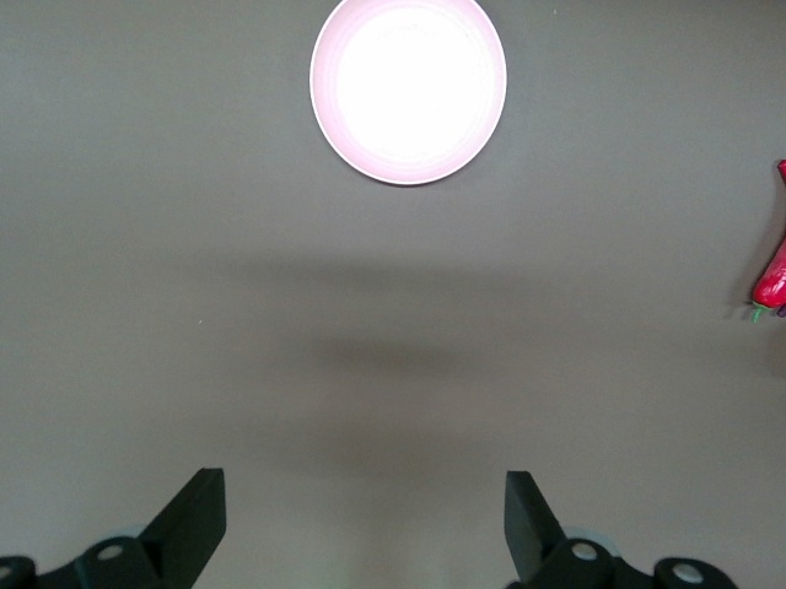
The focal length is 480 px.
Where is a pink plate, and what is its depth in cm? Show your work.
Position in the image: (407, 87)
Endpoints: (310, 92), (506, 92)
Size in the image = 506 - 310 = 196 px
Physical size: about 19.8 cm
Depth = focal length * physical size / size in the image = 480 * 19.8 / 196 = 48.5 cm
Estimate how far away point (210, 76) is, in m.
0.497
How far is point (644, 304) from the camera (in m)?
0.543
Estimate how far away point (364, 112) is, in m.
0.498
